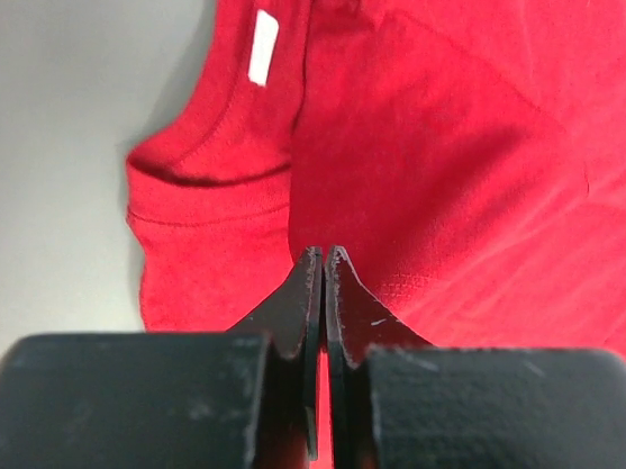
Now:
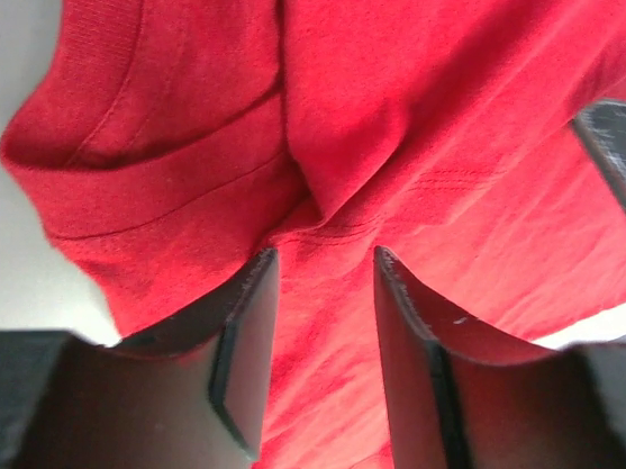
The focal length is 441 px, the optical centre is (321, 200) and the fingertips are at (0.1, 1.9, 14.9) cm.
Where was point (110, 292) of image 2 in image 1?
[149, 262]
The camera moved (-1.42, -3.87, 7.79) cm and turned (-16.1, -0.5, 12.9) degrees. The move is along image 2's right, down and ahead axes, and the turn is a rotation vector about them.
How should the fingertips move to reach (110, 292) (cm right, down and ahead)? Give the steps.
Match in image 1: (149, 262)
Lens distortion: small
With the camera's turn undone = (149, 262) rotated by (16.1, 0.5, -12.9) degrees = (159, 174)
Parallax in y = 174 - 292 = -118 px
Pixels from centre = 174 - 200 = -26 px
Depth = (focal length * move down - pixels from centre * move ahead) / parallax = (441 * (-3.87) - (-26) * 7.79) / (-118) = (-1706.67 - (-202.54)) / (-118) = -1504.13 / (-118) = 12.7 cm
Right of the camera = (x - centre x) * depth / focal length = (110 - 321) * 12.7 / 441 = -6.1 cm
Down from the camera = (y - centre y) * depth / focal length = (292 - 200) * 12.7 / 441 = 2.6 cm
From the fingertips = (right, down, depth) - fingertips = (-6.1, 2.6, 12.7) - (0.1, 1.9, 14.9) = (-6.2, 0.7, -2.2) cm
Between the fingers? no
